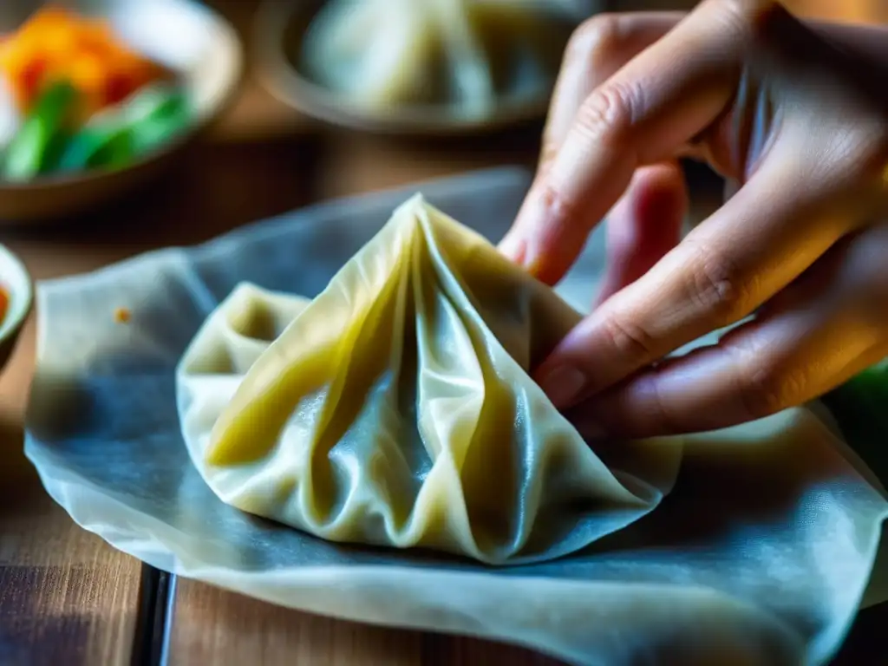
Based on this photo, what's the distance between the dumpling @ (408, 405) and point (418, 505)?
29 mm

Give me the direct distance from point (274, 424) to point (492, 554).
57 mm

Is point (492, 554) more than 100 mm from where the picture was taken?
Yes

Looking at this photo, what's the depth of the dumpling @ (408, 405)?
336 mm

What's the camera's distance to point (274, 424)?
332 mm

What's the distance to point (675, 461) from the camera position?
335 mm

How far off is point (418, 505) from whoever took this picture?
315 mm

